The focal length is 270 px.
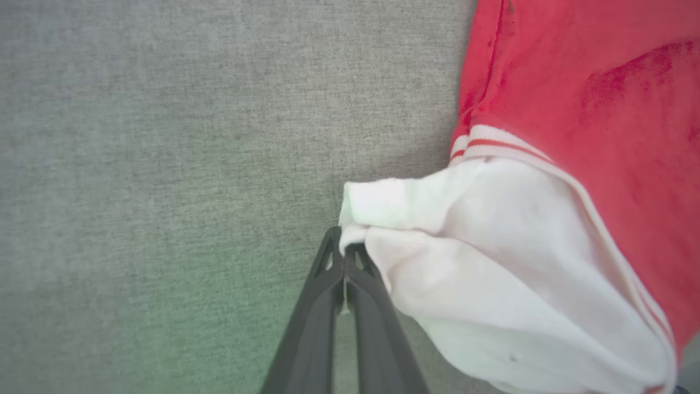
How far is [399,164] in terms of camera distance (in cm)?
11.5

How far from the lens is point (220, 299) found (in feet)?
0.35

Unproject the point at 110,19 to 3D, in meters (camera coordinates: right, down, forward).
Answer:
(-0.098, -0.069, 0.104)

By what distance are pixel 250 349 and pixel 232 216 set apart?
0.06 meters

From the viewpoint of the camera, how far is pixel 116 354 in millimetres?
101

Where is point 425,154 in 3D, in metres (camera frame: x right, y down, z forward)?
(0.033, -0.015, 0.117)

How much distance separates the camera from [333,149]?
0.368 feet

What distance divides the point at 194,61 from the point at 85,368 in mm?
132

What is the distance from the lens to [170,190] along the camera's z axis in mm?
104

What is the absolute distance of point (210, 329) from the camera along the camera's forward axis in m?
0.11

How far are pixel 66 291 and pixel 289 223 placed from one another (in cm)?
9.0

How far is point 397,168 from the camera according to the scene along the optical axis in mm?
115

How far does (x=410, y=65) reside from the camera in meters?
0.12

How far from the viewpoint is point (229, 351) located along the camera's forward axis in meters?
0.11

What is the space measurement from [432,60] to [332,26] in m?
0.05

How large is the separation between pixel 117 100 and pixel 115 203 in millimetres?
41

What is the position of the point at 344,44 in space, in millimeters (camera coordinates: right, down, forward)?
(-2, -62, 115)

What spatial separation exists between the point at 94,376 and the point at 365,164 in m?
0.14
